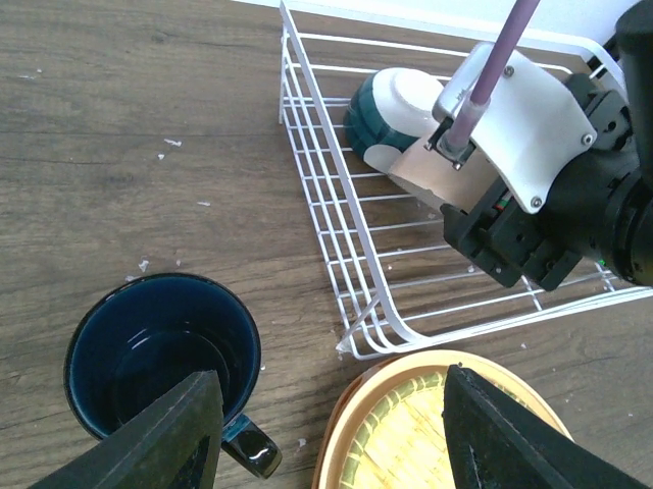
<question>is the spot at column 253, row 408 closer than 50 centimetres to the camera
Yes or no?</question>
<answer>yes</answer>
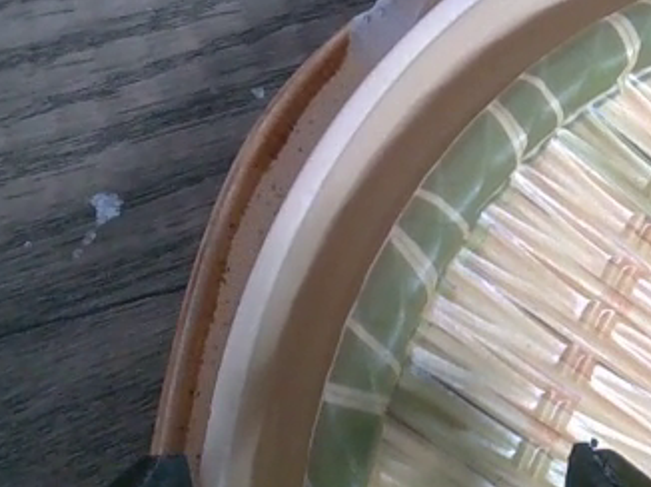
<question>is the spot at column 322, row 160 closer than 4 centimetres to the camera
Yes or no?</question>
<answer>no</answer>
